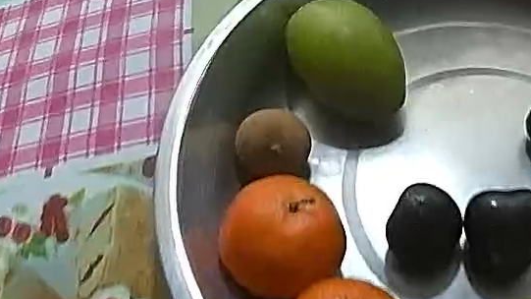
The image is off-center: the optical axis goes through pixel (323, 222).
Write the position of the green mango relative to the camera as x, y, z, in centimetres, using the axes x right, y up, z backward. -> (0.9, 6.5, -21.3)
